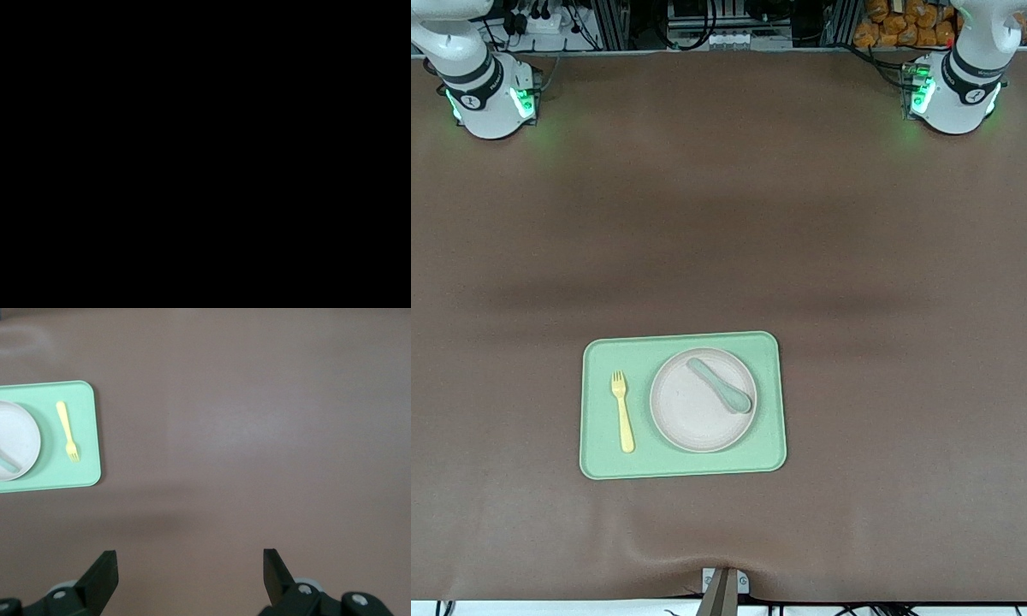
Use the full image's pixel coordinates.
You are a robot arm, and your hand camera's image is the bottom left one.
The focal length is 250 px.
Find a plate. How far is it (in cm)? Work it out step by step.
Location: (16, 440)
Opposite edges: (20, 406), (20, 476)
Size in the image = 476 − 406 = 70 px
True size ≈ 17.4 cm
Depth = focal length × true size / size in the image = 250 × 17.4 / 70 = 62.1 cm
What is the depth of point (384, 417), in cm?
63.9
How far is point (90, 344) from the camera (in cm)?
62.0
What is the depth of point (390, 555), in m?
0.655
